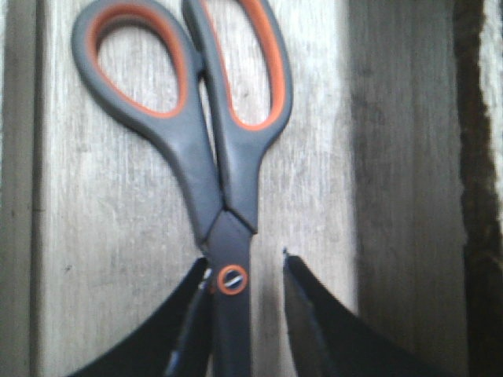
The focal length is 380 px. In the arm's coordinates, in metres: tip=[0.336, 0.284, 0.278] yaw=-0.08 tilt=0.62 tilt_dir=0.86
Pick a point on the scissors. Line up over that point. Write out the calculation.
Scissors: at (223, 197)
Where the gripper would land: (233, 277)
Offset right in the picture ≈ -0.002 m
Offset up in the picture ≈ 0.029 m
Picture right, in the arm's axes = (cos(yaw), sin(yaw)) = (cos(-0.08), sin(-0.08)) = (0.997, -0.080)
Picture up, in the arm's axes = (-sin(yaw), cos(yaw)) = (0.080, 0.997)
Move = offset right · picture right + offset up · picture up = -0.002 · (0.997, -0.080) + 0.029 · (0.080, 0.997) = (0.000, 0.029) m
Target = tip + move = (0.336, 0.284) + (0.000, 0.029) = (0.336, 0.313) m
Distance to move = √(0.000² + 0.029²) = 0.029 m
Already lined up (within 0.02 m)? 0.029 ≥ 0.02, so no
